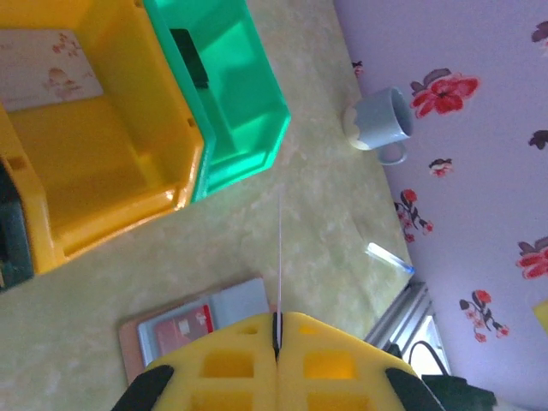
Which of the mug or the red credit card near column 175, row 331 could the wrist camera touch with a shorter straight move?
The red credit card.
After the mug and the red credit card near column 175, row 331 trade places, the mug ends up on which side of where it started in the image, left or right?
Left.
If the red credit card near column 175, row 331 and the mug were towed in a line straight toward the camera, would the mug be in front?
No.
In an unmirrored copy of the camera image, which side of the red credit card near column 175, row 331 would the mug appear on: right or left?
Right.
